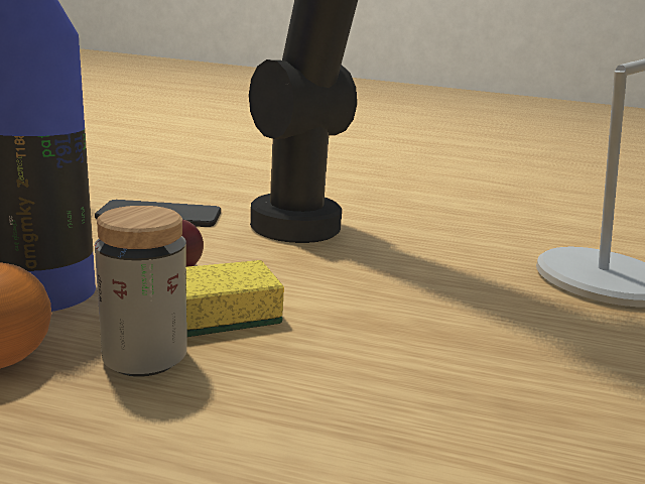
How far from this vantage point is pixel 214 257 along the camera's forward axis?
2.191ft

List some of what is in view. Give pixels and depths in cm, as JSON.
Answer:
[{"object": "jar", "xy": [141, 288], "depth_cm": 40.8}, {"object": "sponge", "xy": [232, 297], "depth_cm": 50.0}]

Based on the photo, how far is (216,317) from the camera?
50.0 cm

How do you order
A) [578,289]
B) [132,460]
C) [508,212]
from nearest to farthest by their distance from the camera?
[132,460] < [578,289] < [508,212]

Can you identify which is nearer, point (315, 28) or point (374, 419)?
point (374, 419)

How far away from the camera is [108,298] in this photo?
0.41m

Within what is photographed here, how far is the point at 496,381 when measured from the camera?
46.0 cm

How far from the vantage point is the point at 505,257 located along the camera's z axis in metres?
0.74

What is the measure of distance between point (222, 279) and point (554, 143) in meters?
1.46

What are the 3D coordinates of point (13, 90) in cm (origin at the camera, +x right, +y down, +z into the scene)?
(-23.6, -11.6, 45.4)

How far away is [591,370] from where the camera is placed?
19.11 inches

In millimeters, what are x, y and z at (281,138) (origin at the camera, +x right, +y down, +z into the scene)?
(-50, -127, 711)

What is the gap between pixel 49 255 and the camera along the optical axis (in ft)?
1.66

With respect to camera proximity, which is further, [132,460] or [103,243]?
[103,243]

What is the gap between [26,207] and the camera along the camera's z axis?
486 millimetres

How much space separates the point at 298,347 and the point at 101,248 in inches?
7.03

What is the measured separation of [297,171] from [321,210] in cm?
6.3

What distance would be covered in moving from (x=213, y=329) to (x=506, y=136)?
58.21 inches
